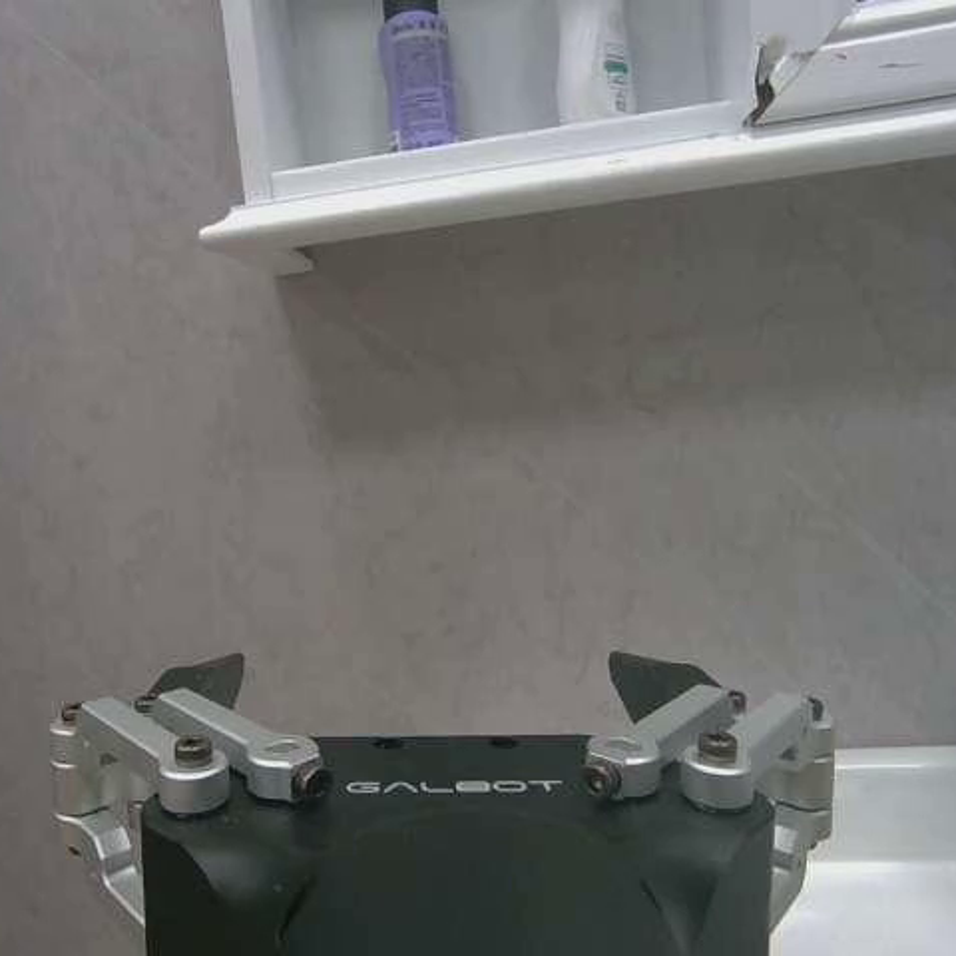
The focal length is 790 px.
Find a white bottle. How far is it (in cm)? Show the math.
Pixel: (594, 64)
Endpoints: (560, 61), (630, 61)
Size in pixels = 630 - 560 = 70 px
Physical size ≈ 3.8 cm
Depth = focal length · physical size / size in pixels = 790 · 3.8 / 70 = 42.9 cm
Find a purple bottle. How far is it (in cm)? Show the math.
Pixel: (413, 34)
Endpoints: (385, 76), (450, 69)
Size in pixels = √((450 - 385)² + (76 - 69)²) = 65 px
Physical size ≈ 3.8 cm
Depth = focal length · physical size / size in pixels = 790 · 3.8 / 65 = 46.2 cm
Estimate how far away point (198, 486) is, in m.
0.562
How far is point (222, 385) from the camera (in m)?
0.548
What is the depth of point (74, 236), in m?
0.549
